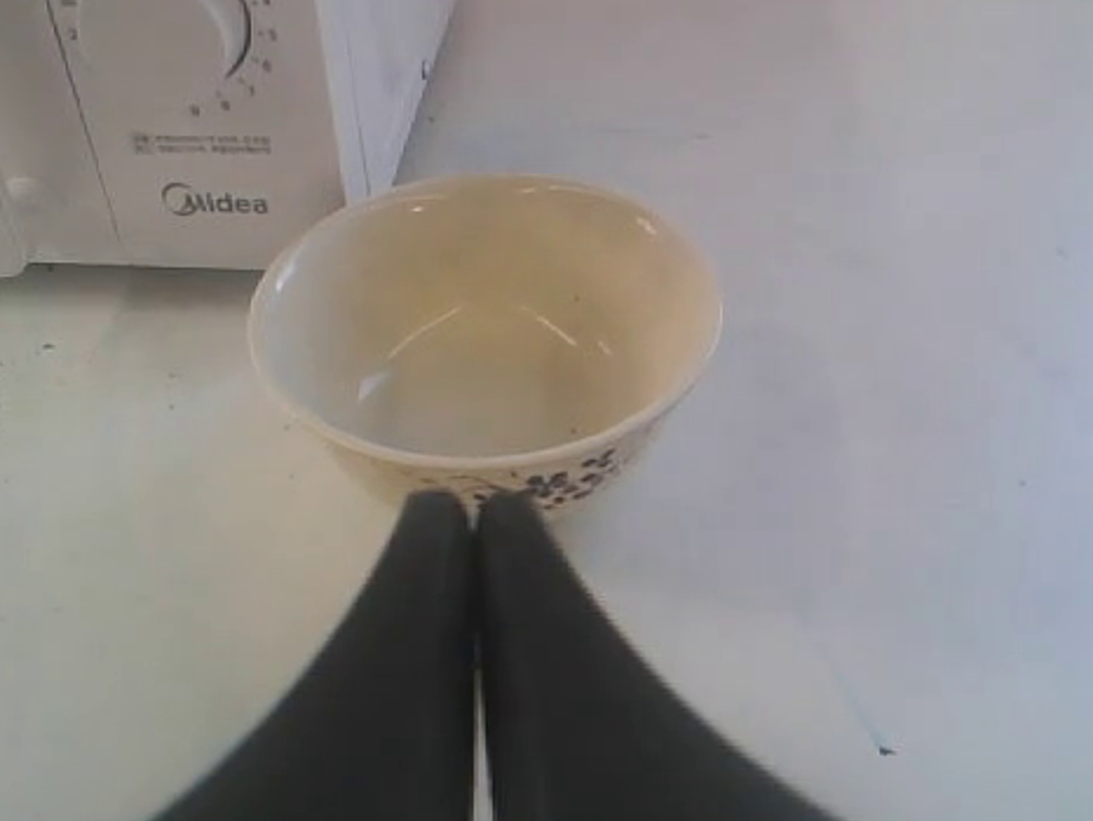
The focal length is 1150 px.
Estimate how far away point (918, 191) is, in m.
0.450
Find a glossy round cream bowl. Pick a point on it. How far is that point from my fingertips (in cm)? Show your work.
Where the fingertips would meet: at (467, 600), depth: about 12.0 cm
Glossy round cream bowl: at (484, 331), depth: about 37.5 cm
Ahead = object depth - fingertip depth = 37.5 - 12.0 = 25.5 cm
Right of the fingertips: about 0.9 cm
Down from the fingertips: about -1.5 cm
Total distance = sqrt(ahead^2 + right^2 + down^2) = sqrt(25.5^2 + 0.9^2 + (-1.5)^2) = 25.6 cm
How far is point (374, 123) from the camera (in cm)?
41.3
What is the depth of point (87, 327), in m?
0.416
